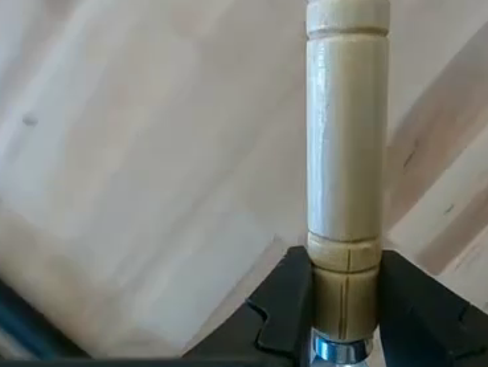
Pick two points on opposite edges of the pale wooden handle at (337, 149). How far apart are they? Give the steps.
True span ≈ 1.5 cm
Edge pixels: (308, 149), (382, 149)
Span in pixels = 382 − 308 = 74 px
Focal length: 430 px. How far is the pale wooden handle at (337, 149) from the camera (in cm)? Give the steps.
Distance = focal length × true span / span in pixels = 430 × 1.5 / 74 = 8.7 cm
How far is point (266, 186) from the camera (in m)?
0.294
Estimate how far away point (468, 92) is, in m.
0.265
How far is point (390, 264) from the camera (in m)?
0.096
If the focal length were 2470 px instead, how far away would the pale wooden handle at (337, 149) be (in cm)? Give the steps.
Distance = focal length × true span / span in pixels = 2470 × 1.5 / 74 = 50.1 cm
